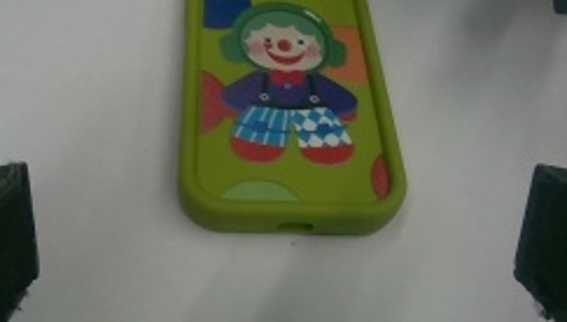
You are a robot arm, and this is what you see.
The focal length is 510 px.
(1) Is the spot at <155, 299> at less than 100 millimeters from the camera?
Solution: No.
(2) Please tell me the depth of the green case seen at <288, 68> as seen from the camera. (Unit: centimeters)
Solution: Depth: 19.0 centimeters.
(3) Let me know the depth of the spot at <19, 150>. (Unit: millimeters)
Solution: Maybe 167 millimeters.
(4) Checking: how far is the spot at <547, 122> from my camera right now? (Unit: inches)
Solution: 8.4 inches from the camera.
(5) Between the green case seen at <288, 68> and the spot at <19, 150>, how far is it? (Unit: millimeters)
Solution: Close to 101 millimeters.
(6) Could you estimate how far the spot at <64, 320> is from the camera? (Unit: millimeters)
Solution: Maybe 143 millimeters.
